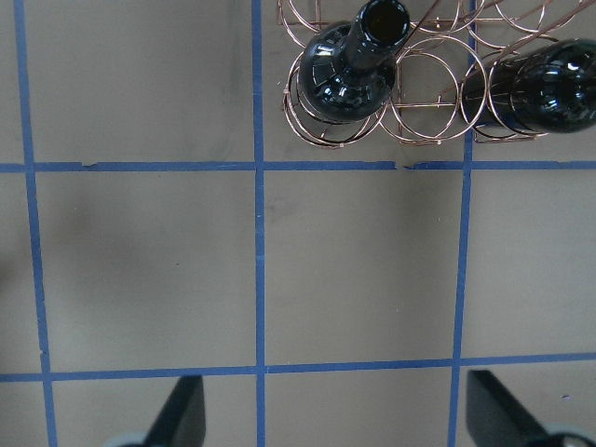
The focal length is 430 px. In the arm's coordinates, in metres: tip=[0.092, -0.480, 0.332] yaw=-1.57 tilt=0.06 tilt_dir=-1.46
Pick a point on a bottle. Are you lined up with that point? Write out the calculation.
Bottle: pixel (346, 74)
Going straight down, the gripper lands at: (293, 250)
Gap right in the image ≈ 0.029 m
Gap up in the image ≈ 0.146 m
Image right, in the arm's axes = (cos(yaw), sin(yaw)) = (cos(-1.57), sin(-1.57)) = (0.001, -1.000)
Image up, in the arm's axes = (-sin(yaw), cos(yaw)) = (1.000, 0.001)
Move = gap right × image right + gap up × image up = 0.029 × (0.001, -1.000) + 0.146 × (1.000, 0.001) = (0.146, -0.029) m
Target = tip + move = (0.092, -0.480) + (0.146, -0.029) = (0.238, -0.509) m
Distance to move = √(0.146² + (-0.029)²) = 0.149 m
Lined up (within 0.02 m)? 0.149 ≥ 0.02, so no
